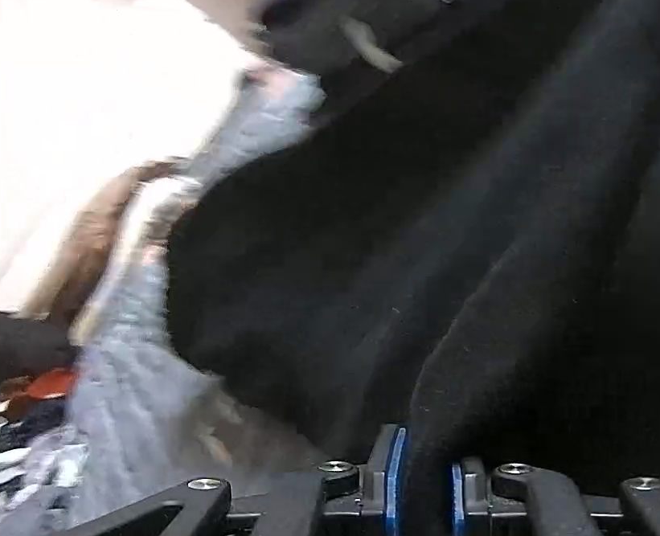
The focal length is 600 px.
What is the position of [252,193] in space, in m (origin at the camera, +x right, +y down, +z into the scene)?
(-0.052, -0.049, 0.395)

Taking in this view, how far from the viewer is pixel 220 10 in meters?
1.883

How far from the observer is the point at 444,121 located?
0.313 meters

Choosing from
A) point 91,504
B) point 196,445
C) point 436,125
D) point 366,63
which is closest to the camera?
point 436,125

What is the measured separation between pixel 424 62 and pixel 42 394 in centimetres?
108.6

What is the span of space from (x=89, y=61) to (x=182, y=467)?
1623mm

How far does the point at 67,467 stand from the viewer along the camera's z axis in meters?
0.764

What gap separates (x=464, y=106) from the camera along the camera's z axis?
30.5cm

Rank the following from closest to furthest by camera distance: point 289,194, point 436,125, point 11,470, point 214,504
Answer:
point 214,504, point 436,125, point 289,194, point 11,470

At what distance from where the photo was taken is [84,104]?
5.593 ft

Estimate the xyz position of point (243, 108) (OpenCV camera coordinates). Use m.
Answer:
(-0.255, -0.451, 1.663)

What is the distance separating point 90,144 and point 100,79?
21.5 cm

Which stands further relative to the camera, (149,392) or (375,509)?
(149,392)

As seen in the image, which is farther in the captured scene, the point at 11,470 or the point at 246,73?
the point at 246,73

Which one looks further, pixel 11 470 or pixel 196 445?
pixel 11 470

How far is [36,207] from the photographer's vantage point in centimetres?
162.7

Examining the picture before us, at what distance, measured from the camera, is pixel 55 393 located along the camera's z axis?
110.2 centimetres

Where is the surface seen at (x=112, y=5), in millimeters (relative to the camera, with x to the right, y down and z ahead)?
(-740, -855, 1753)

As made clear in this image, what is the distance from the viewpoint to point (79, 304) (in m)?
1.376

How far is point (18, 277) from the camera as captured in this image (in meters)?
1.585

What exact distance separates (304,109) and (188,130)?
3.185 ft

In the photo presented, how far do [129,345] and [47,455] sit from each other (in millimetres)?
230

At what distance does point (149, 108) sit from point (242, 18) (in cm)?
45.5
